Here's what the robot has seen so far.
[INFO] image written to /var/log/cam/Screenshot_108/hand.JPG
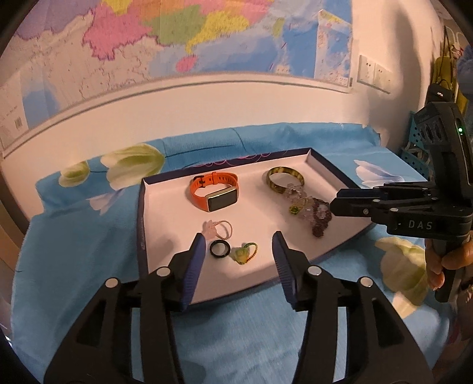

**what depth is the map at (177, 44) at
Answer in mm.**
214

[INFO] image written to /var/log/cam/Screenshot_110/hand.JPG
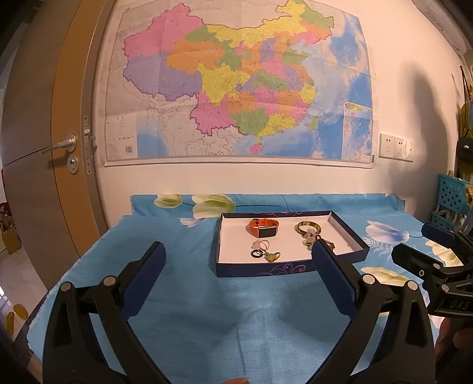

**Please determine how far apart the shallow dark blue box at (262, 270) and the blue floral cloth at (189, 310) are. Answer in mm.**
132

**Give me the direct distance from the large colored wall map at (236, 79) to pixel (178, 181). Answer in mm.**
337

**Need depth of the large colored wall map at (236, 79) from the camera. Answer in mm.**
433

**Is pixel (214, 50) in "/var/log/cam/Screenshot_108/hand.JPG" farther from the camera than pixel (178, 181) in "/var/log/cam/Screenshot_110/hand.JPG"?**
no

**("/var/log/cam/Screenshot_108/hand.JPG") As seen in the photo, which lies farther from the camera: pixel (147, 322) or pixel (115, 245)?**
pixel (115, 245)

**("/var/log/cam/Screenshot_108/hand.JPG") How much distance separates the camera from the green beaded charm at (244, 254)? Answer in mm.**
178

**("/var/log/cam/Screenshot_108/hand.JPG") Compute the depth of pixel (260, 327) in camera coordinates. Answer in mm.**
127

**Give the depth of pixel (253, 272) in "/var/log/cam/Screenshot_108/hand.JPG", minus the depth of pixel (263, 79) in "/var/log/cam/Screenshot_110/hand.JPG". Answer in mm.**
-261

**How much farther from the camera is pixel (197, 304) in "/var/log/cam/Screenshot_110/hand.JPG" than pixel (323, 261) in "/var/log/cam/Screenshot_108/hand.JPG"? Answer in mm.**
43

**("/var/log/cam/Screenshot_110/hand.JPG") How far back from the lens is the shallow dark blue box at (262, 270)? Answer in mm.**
274

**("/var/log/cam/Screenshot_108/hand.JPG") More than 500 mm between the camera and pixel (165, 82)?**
no

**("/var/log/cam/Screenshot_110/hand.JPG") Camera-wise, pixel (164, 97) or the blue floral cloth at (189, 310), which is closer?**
blue floral cloth at (189, 310)

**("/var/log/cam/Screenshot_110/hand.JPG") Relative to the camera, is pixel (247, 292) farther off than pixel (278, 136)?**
no

